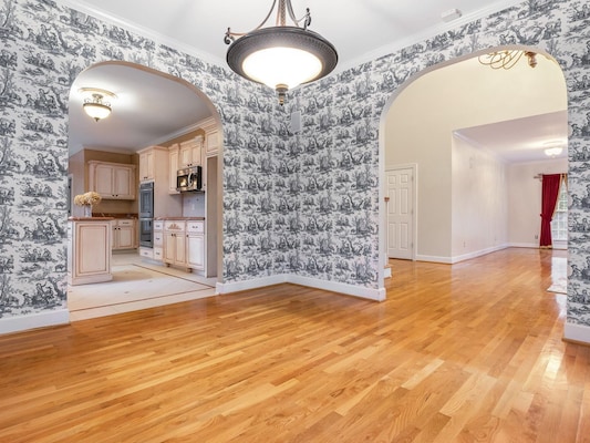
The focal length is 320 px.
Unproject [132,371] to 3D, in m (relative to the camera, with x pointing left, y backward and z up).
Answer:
(1.02, -1.98, -0.94)

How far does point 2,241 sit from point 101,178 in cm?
649

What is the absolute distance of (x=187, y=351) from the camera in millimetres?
2297

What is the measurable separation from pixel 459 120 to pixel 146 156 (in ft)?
22.5

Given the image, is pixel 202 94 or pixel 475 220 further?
pixel 475 220

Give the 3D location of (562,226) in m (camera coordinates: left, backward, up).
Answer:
(-7.79, -9.61, -0.14)

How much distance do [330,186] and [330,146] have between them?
52 cm

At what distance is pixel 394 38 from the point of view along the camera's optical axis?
140 inches

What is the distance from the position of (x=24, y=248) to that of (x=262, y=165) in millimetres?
2757

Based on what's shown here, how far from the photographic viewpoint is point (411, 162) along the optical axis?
24.2 ft

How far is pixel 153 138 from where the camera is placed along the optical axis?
786 cm

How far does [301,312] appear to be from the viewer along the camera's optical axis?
3.26 metres

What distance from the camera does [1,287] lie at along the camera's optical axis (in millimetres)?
2511

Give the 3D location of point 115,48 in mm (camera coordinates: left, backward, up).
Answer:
(1783, -3092, 1721)

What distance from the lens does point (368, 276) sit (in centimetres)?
383

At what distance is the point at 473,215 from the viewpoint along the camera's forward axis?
25.6 feet

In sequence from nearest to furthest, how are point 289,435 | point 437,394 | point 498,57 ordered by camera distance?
point 289,435, point 437,394, point 498,57

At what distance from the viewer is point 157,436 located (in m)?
1.39

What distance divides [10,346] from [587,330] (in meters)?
4.37

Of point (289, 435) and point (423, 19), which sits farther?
point (423, 19)

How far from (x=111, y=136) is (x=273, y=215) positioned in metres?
5.51

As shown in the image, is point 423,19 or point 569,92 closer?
point 569,92

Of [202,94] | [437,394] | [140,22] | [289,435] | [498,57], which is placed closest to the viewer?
[289,435]
